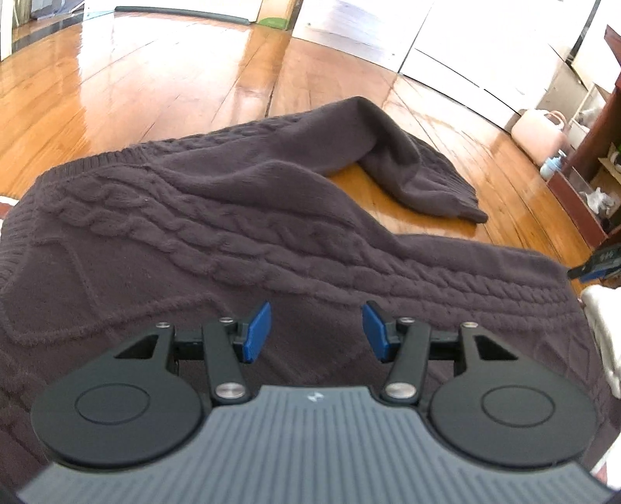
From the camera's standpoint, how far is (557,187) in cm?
86.6

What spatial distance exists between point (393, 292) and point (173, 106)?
1.178 ft

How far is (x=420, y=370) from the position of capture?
2.75 inches

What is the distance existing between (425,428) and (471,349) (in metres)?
0.039

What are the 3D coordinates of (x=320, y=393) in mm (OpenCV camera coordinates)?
(2, 34, 61)

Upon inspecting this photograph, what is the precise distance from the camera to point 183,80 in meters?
0.389

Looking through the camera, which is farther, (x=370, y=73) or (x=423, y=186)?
(x=370, y=73)

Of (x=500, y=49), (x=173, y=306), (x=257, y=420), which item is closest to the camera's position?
(x=257, y=420)

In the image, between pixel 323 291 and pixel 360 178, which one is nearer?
pixel 323 291

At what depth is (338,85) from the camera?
0.590 m

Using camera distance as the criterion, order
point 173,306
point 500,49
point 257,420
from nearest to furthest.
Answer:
point 257,420, point 173,306, point 500,49

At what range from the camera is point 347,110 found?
13.08 inches

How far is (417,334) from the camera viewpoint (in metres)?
0.091

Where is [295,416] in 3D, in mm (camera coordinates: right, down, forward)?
(-4, 36, 54)

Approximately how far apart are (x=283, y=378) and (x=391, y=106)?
0.660 m

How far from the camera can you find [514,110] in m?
1.057

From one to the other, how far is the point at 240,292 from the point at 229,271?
18 millimetres

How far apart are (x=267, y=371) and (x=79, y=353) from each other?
4.74 inches

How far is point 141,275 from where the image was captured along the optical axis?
17.0 centimetres

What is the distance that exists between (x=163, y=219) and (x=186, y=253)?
37 mm

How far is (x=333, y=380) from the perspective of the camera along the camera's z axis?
0.171m

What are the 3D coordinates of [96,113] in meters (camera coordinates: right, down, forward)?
(-0.287, -0.177, 0.273)

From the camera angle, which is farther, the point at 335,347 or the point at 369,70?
the point at 369,70
